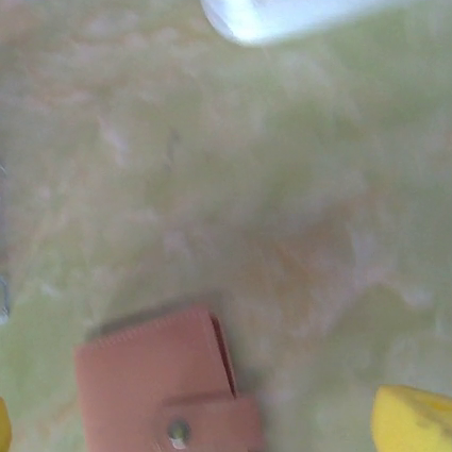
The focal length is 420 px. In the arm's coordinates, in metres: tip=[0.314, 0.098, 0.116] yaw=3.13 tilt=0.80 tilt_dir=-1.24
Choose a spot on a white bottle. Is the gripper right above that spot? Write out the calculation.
White bottle: at (248, 18)
Where the gripper would land: (266, 393)
Offset right in the picture: about 0.010 m (measured in the arm's xy plane; from this camera angle, the point appears left of the landing spot)
Offset up in the picture: about 0.196 m
Picture right, in the arm's axes = (cos(yaw), sin(yaw)) = (cos(3.13), sin(3.13)) = (-1.000, 0.012)
Picture up, in the arm's axes = (-sin(yaw), cos(yaw)) = (-0.012, -1.000)
Move = offset right * picture right + offset up * picture up = 0.010 * (-1.000, 0.012) + 0.196 * (-0.012, -1.000) = (-0.012, -0.196) m
New position = tip + move = (0.314, 0.098) + (-0.012, -0.196) = (0.302, -0.098) m
Length of the move = sqrt((-0.012)^2 + (-0.196)^2) = 0.196 m
Lined up (within 0.02 m)? 0.196 >= 0.02, so no
